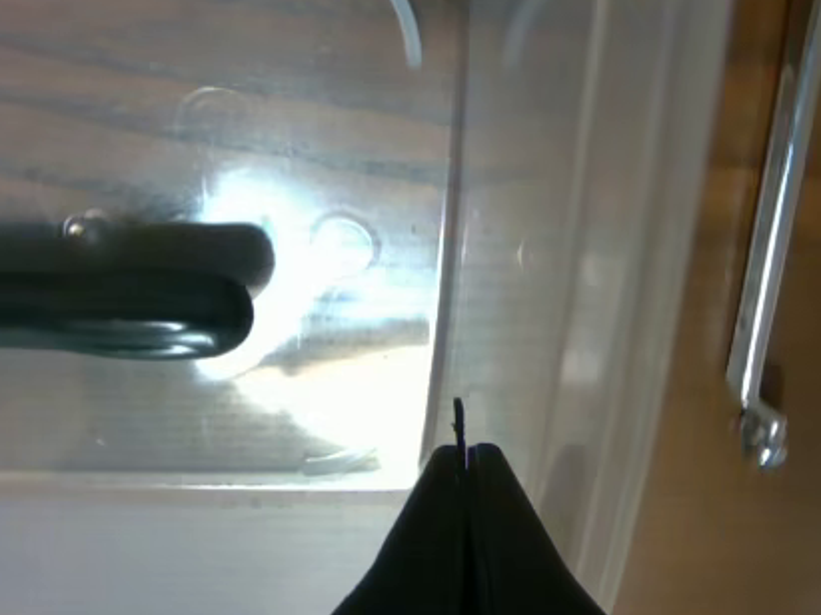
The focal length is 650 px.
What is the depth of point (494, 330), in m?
0.178
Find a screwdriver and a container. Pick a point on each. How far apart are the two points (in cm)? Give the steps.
Screwdriver: at (124, 314), depth ≈ 15.4 cm
Container: at (120, 64), depth ≈ 14.2 cm
Difference across the image ≈ 5.6 cm
Depth difference = 15.4 - 14.2 = 1.2 cm
Total distance = √(difference across the image² + depth difference²) = √(5.6² + 1.2²) = 5.7 cm
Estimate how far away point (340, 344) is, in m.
0.176
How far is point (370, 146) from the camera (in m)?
0.153
